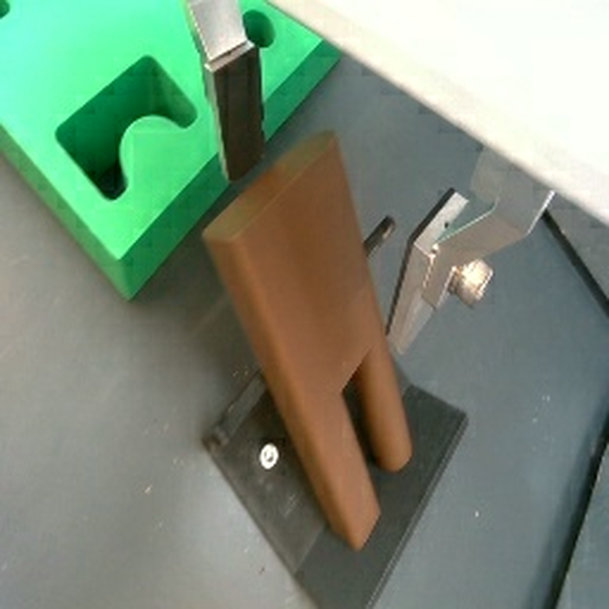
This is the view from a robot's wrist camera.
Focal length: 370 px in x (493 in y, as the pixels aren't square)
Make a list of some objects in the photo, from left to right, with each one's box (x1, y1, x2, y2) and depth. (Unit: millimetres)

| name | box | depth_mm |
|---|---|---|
| green block with cutouts | [0, 0, 338, 297] | 198 |
| brown two-pronged block | [205, 133, 412, 547] | 137 |
| black square base plate | [207, 376, 466, 609] | 212 |

